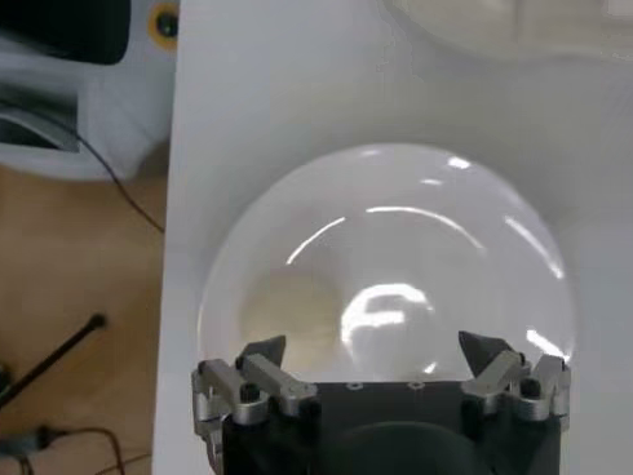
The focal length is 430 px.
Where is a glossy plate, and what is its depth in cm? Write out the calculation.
Location: (392, 251)
Endpoints: (215, 262), (562, 262)
Apparent size = 562 − 215 = 347 px
Physical size ≈ 27.7 cm
Depth = focal length × physical size ÷ apparent size = 430 × 27.7 ÷ 347 = 34.3 cm
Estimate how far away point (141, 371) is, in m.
1.069
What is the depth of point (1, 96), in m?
0.785
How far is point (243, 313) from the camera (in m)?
0.336
